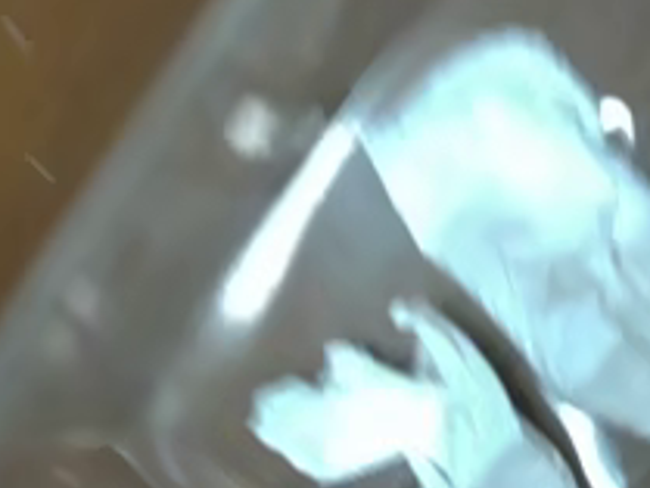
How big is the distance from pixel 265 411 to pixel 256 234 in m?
0.07

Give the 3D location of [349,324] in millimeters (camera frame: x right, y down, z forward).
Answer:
(9, 30, 366)

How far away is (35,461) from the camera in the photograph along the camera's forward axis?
330 millimetres

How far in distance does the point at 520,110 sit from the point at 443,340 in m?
0.08

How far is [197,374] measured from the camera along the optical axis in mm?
382

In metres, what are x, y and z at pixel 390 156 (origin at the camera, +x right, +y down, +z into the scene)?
(0.022, -0.028, 0.336)

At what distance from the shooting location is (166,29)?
1.316 feet

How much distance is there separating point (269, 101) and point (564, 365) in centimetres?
12.2

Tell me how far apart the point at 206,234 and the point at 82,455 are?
4.46 inches

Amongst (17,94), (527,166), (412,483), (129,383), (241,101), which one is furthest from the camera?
(17,94)

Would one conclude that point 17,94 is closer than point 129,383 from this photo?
No

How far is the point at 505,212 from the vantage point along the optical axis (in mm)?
325

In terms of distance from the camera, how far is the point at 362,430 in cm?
34.6

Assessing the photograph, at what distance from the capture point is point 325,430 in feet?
1.16

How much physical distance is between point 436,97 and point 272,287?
0.305 ft

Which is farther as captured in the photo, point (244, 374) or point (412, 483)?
point (244, 374)

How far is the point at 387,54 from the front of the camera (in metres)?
0.36

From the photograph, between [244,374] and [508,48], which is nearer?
[508,48]

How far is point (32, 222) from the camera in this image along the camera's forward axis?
16.27 inches

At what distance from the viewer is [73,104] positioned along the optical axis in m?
0.41

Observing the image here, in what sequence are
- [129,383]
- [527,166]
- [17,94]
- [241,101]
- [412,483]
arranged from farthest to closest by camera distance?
[17,94] → [129,383] → [412,483] → [527,166] → [241,101]

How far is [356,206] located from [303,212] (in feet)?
0.07

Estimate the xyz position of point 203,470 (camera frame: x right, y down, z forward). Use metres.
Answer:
(-0.046, 0.086, 0.379)
